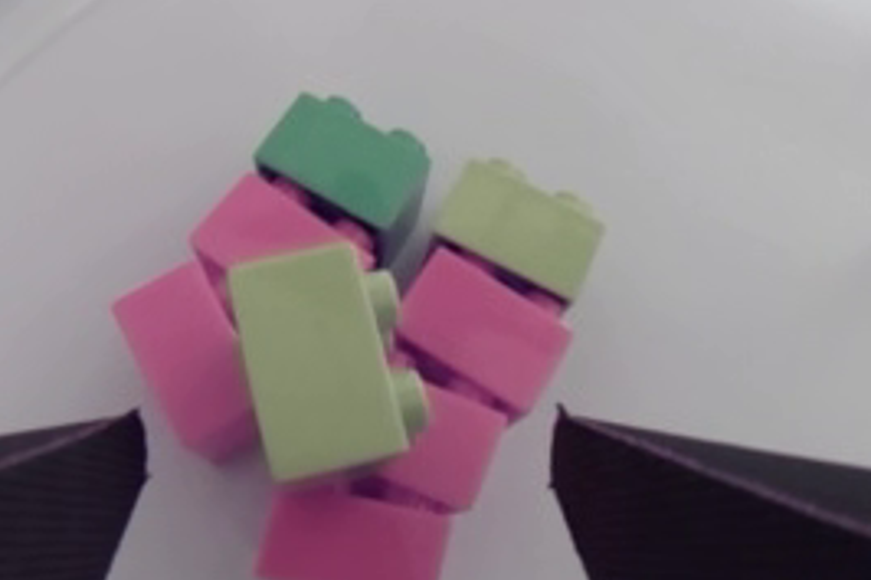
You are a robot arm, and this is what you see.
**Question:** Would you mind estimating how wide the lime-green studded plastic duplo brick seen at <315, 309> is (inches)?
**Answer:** 0.8

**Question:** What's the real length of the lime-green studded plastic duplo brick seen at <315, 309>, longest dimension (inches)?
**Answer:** 1.2

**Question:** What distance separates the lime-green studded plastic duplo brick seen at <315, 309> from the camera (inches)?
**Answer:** 4.1

